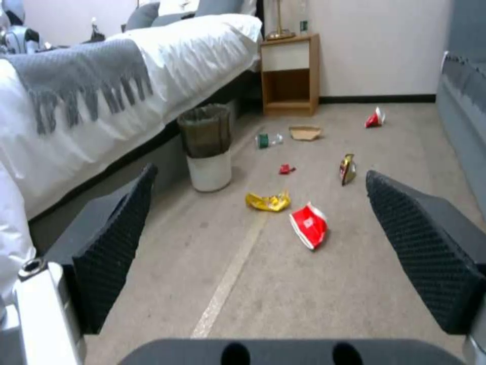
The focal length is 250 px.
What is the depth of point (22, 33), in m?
2.24
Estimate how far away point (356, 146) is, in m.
1.35
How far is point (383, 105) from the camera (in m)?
1.86
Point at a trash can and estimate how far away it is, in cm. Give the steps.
Location: (205, 125)
Endpoints: (186, 153), (230, 143)
Apparent size = sqrt((230 - 186)**2 + (153 - 143)**2) = 45 px
Physical size ~ 19.8 cm
Distance from the camera = focal length * physical size / apparent size = 250 * 19.8 / 45 = 110.0 cm
